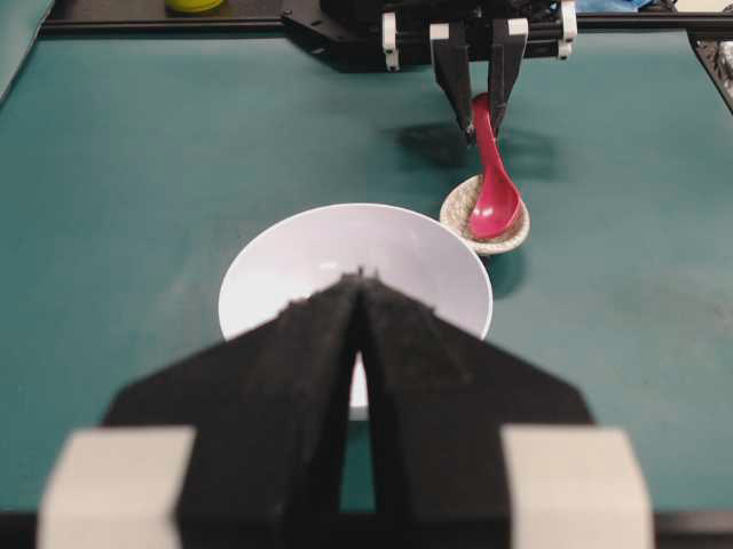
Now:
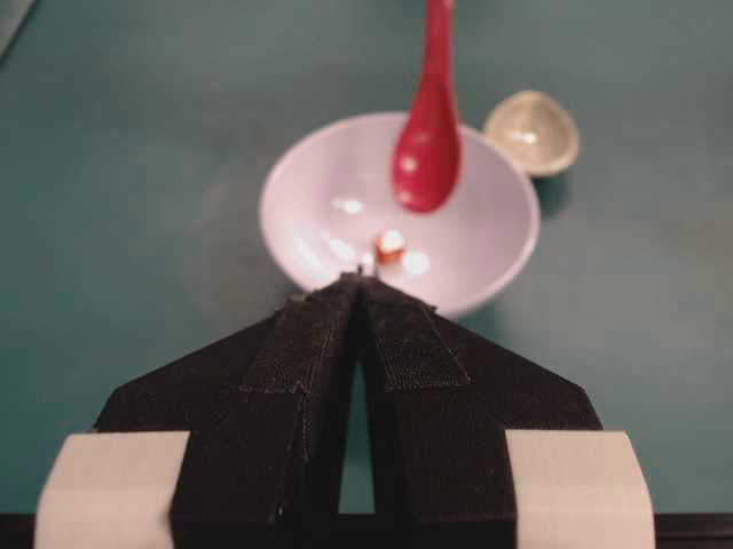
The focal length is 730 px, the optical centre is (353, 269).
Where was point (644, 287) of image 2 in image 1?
[605, 360]
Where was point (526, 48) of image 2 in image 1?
hidden
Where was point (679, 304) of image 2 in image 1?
[641, 375]
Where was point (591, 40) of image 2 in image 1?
[538, 119]
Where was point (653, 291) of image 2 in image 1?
[614, 363]
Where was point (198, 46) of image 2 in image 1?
[157, 144]
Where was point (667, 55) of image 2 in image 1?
[612, 130]
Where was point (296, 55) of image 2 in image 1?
[252, 149]
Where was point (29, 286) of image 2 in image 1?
out of view
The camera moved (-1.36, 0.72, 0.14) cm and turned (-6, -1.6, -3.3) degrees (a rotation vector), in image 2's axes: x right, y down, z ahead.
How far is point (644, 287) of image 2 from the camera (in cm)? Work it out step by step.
Match in image 1: (605, 360)
Lens distortion: small
Corrected for the turn = (605, 360) rotated by (6, 1.6, 3.3) degrees = (622, 299)
Shift in x = 622 - 644 = -22 px
Pixels from centre = 622 - 353 = 269 px
Depth = (focal length * move right - pixels from centre * move ahead) / shift = (730 * (-1.36) - 269 * 0.14) / (-22) = (-992.8 - 37.66) / (-22) = -1030.46 / (-22) = 46.8 cm
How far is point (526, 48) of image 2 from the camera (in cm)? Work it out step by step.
Match in image 1: hidden, so can't triangulate
Depth by eye ~ 63.7 cm
